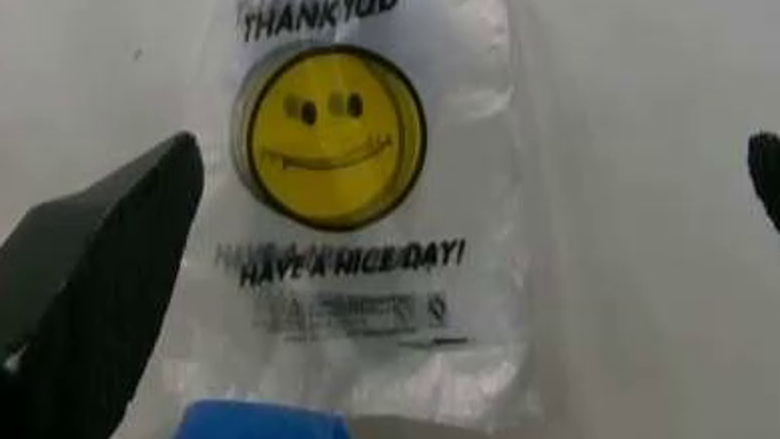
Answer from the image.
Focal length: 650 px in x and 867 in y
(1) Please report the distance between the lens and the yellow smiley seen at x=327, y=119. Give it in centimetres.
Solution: 54.8cm
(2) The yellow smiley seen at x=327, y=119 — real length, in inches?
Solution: 6.6in
